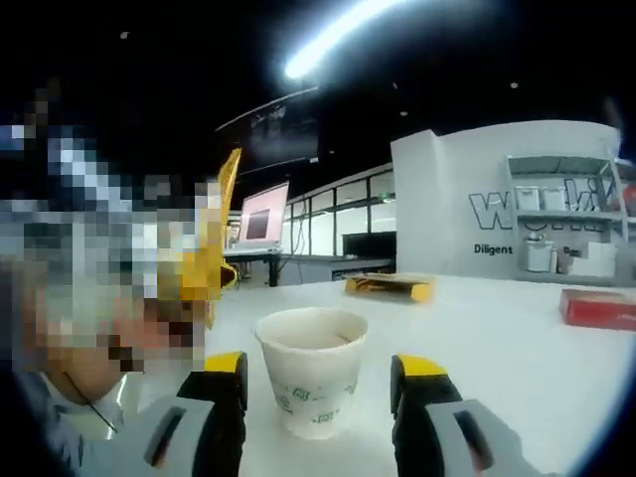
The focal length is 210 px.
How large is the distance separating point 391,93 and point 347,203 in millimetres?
2822

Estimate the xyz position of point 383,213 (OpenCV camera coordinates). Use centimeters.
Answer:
(119.1, -86.3, 379.6)

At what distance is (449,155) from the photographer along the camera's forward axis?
2.20m

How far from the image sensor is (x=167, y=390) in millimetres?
129

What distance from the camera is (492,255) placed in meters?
1.89

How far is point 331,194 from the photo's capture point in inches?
194.08

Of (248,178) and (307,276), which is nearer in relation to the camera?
(248,178)

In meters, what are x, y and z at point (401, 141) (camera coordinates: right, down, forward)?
(1.212, -1.738, 2.596)

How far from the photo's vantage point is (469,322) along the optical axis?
0.986 feet

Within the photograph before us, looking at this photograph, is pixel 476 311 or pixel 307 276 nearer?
pixel 476 311

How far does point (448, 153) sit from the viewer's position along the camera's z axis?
221.0 cm

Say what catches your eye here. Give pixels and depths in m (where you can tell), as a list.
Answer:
- yellow box (391, 287)
- pouch (204, 263)
- paper cup (311, 383): 0.095 m
- tabletop (537, 348)

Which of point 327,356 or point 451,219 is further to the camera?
point 451,219

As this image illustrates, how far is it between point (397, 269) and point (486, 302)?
253.1cm

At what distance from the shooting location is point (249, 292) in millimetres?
614

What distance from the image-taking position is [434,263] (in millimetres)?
2419

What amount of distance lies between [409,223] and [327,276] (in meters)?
1.35

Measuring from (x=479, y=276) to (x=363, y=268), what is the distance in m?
1.53
